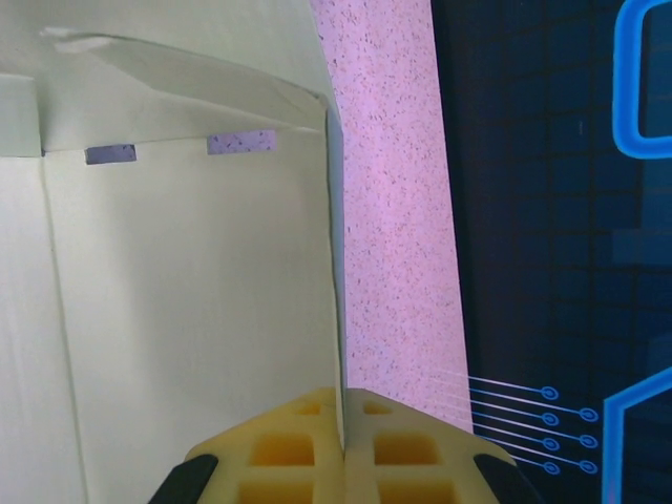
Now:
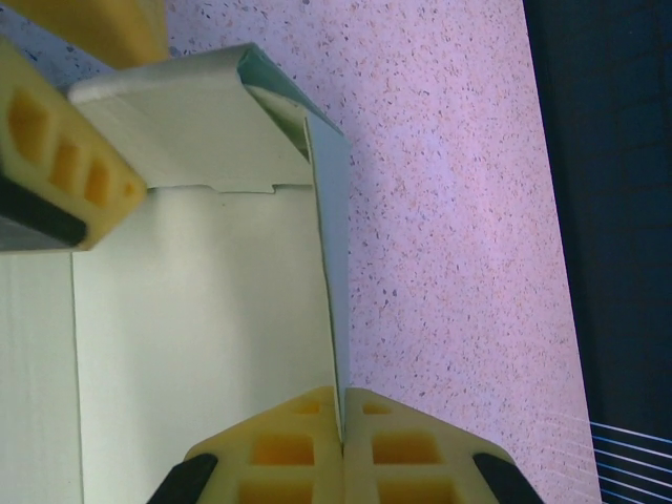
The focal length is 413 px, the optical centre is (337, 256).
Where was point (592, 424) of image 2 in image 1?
[471, 378]
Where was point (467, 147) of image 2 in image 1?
[363, 103]
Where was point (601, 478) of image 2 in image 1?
[475, 425]
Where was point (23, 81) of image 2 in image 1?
moved
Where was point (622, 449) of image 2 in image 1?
[493, 399]
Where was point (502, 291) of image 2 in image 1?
[393, 255]
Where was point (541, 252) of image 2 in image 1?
[432, 218]
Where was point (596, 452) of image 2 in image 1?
[473, 402]
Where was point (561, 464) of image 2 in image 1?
[441, 417]
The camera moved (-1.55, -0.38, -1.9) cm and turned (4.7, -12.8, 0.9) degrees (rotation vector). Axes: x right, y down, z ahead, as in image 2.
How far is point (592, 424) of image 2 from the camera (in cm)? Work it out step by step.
Same point in image 1: (471, 378)
Lens distortion: small
Corrected for the turn = (471, 378) rotated by (-4.7, 12.8, -0.9) degrees = (592, 429)
Disparity in y = 429 − 424 = 5 px, too small to triangulate
Estimated depth ≈ 47.9 cm
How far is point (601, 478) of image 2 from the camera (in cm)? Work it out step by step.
Same point in image 1: (475, 425)
Lens distortion: small
Corrected for the turn = (475, 425) rotated by (-4.7, 12.8, -0.9) degrees = (600, 485)
Disparity in y = 485 − 478 = 7 px, too small to triangulate
Estimated depth ≈ 49.2 cm
